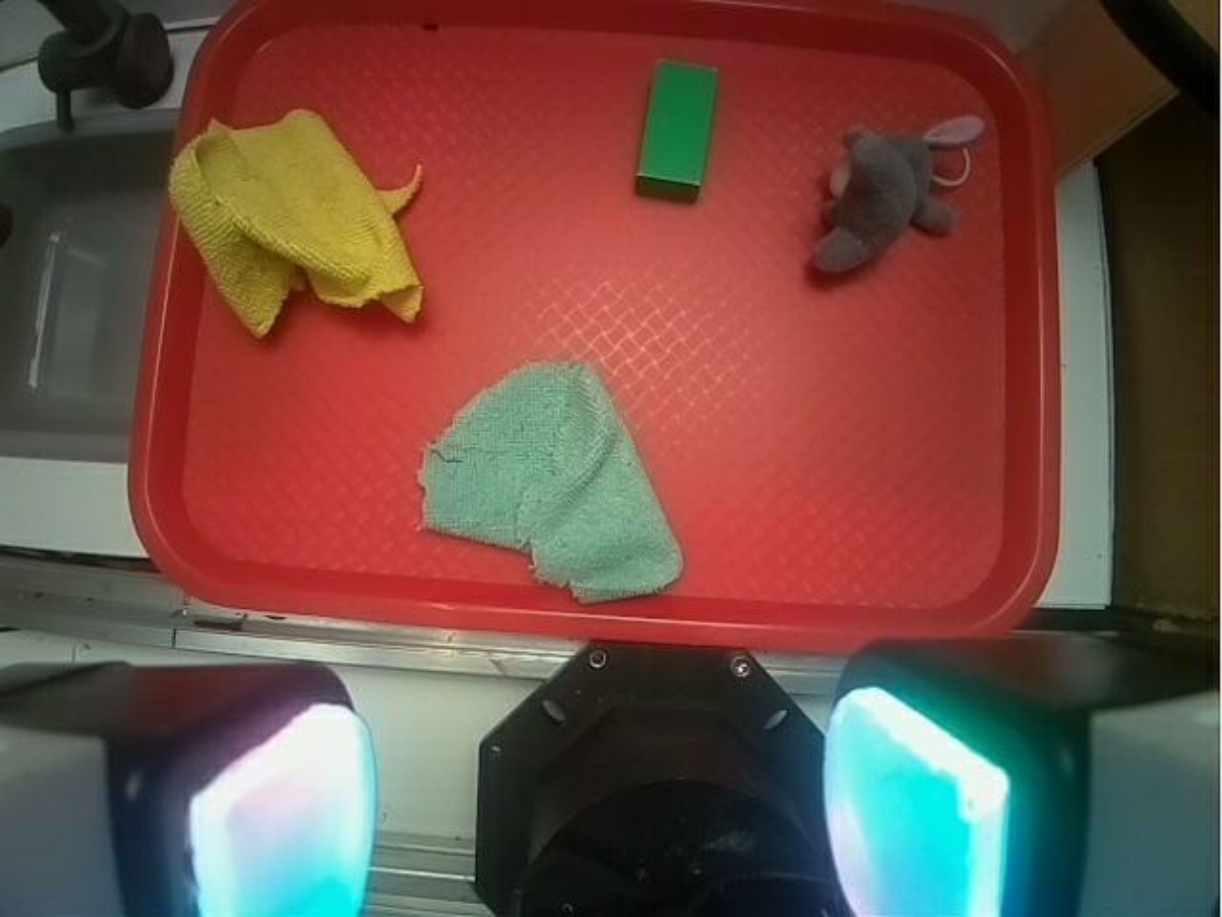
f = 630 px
Operator: Set the gripper width for the pale blue-gray rag @ (554, 478): how wide is it? Report lengths in mm. Reply in plain English.
Robot: My estimate is 90 mm.
Operator: I'm about to grab the green block @ (678, 128). How wide is it? Report lengths in mm. Reply in plain English.
Robot: Maybe 31 mm.
Operator: the depth at the tray @ (823, 442)? Report lengths in mm. Reply in plain English.
Robot: It's roughly 287 mm from the lens.
Operator: Quick check: how far is the tray @ (823, 442) from the crumpled yellow cloth @ (289, 218)? Report lengths in mm. Reply in plain English.
Robot: About 261 mm, straight-line.
